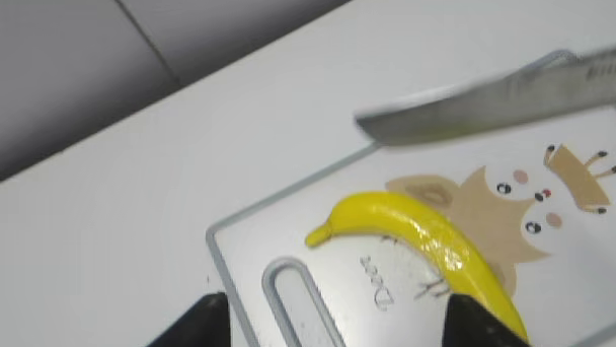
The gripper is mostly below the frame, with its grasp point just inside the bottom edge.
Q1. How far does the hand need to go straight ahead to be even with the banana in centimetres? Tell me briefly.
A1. Something like 24.6 cm.

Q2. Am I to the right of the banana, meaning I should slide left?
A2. no

